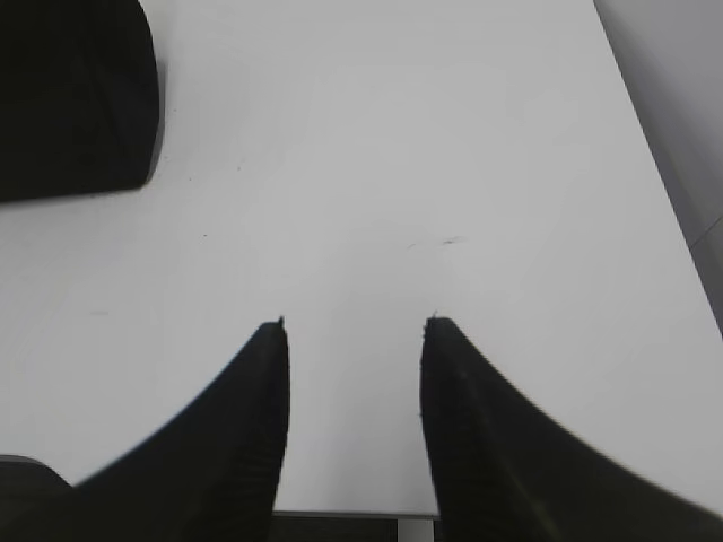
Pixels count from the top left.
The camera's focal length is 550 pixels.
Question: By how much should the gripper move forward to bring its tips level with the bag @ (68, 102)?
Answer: Approx. 25.1 cm.

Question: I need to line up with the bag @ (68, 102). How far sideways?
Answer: Approximately 17.1 cm to the left.

